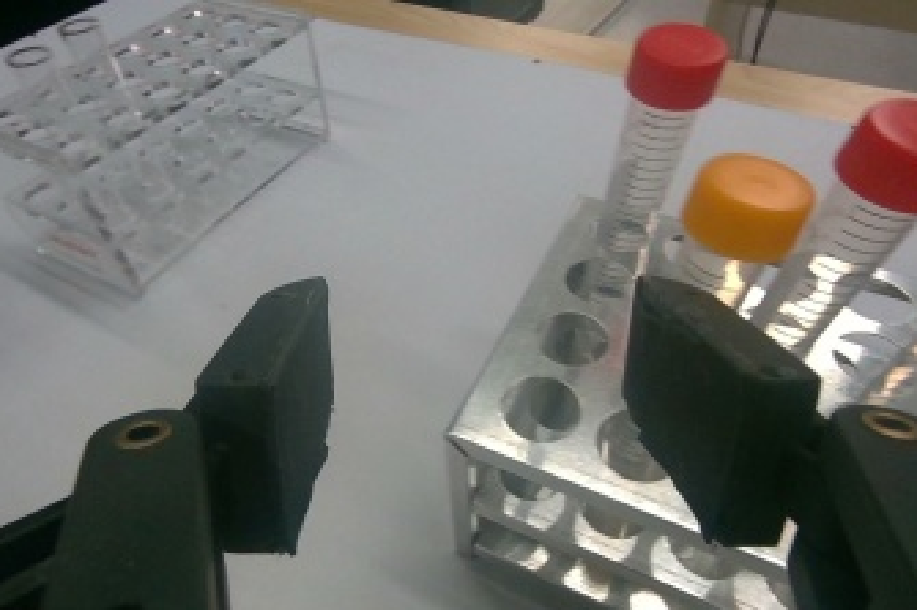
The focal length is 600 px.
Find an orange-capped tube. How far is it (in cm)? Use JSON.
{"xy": [745, 211], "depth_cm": 10.4}
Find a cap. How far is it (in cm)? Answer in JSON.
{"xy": [915, 151], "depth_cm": 10.1}
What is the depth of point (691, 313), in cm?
8.8
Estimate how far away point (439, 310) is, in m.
0.27
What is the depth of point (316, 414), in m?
0.09
